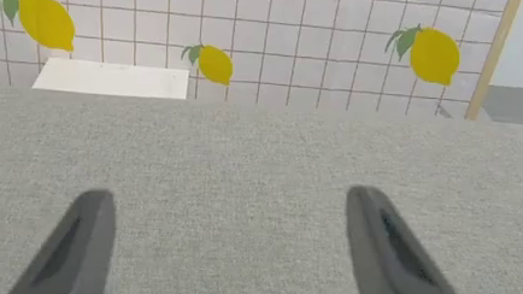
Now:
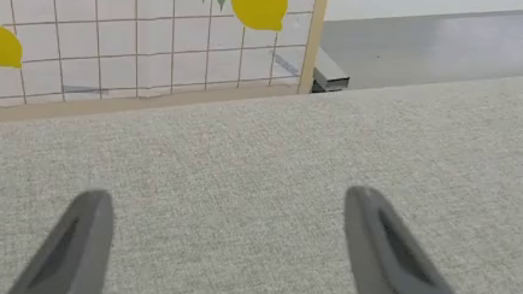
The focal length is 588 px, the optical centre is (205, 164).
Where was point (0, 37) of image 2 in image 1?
[219, 59]
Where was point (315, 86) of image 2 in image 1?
hidden
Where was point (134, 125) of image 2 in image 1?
[357, 114]
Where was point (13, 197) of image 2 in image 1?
[290, 137]
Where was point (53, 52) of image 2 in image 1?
[255, 76]
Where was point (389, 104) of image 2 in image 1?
out of view
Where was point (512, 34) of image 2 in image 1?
out of view
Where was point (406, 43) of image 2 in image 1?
out of view
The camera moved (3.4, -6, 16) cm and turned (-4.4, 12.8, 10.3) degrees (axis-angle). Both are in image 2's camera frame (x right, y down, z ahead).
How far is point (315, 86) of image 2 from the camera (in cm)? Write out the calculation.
Same point in image 1: hidden, so can't triangulate
Depth by eye ≈ 92.3 cm
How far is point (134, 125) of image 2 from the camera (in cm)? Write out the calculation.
Same point in image 1: (357, 114)
Lens distortion: small
Corrected for the turn = (357, 114) rotated by (4.4, -12.8, -10.3) degrees = (209, 56)
Disparity in x = 209 - 134 = 75 px
Pixels from centre = 209 - 205 = 4 px
Depth = (focal length * move right - pixels from centre * move ahead) / disparity = (588 * 3.4 - 4 * 16) / 75 = (1999.2 - 64) / 75 = 1935.2 / 75 = 25.8 cm
